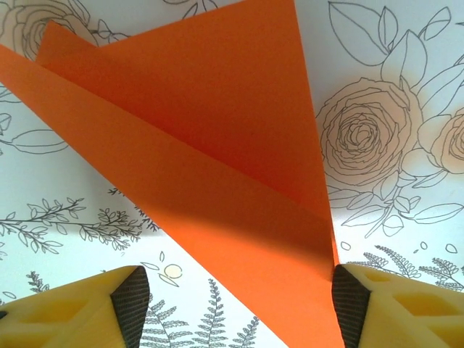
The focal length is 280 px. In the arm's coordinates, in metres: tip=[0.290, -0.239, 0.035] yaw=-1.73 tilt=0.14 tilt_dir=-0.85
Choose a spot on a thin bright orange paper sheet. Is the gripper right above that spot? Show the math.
Thin bright orange paper sheet: pixel (189, 112)
Going straight down, the gripper lands at: (236, 258)
Gap right in the image ≈ -0.014 m
Gap up in the image ≈ 0.052 m
Image right, in the arm's axes = (cos(yaw), sin(yaw)) = (cos(-1.73), sin(-1.73)) = (-0.159, -0.987)
Image up, in the arm's axes = (-sin(yaw), cos(yaw)) = (0.987, -0.159)
Move = gap right × image right + gap up × image up = -0.014 × (-0.159, -0.987) + 0.052 × (0.987, -0.159) = (0.054, 0.006) m
Goal = tip + move = (0.290, -0.239) + (0.054, 0.006) = (0.344, -0.233) m
Distance to move = √(0.054² + 0.006²) = 0.054 m
Lined up (within 0.02 m)? 0.054 ≥ 0.02, so no
